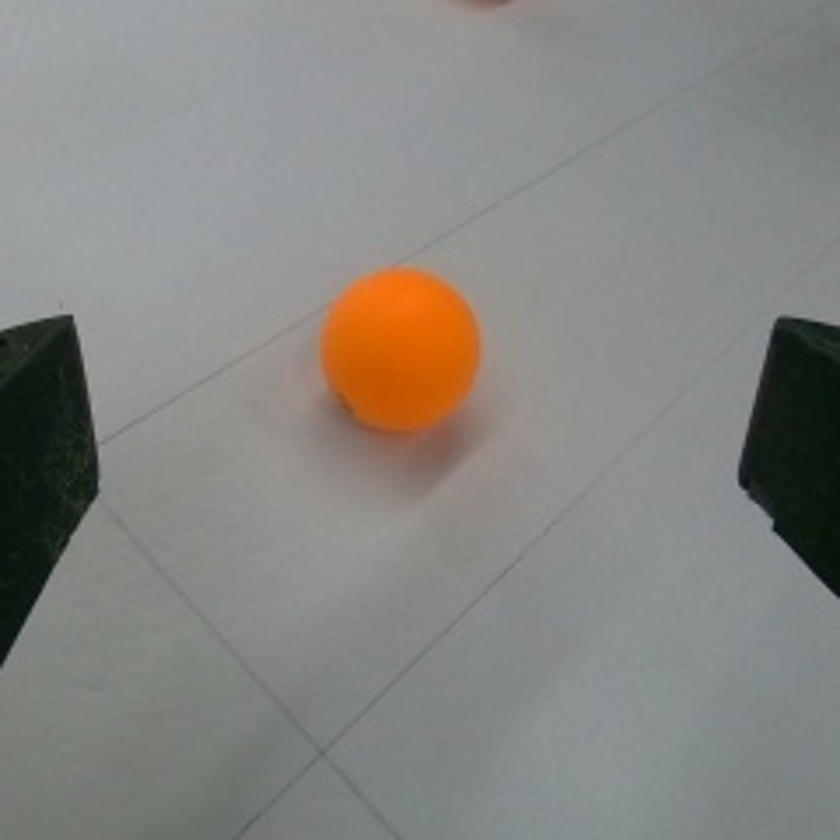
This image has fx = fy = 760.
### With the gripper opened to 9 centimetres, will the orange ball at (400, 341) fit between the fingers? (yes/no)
yes

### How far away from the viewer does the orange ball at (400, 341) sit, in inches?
7 inches

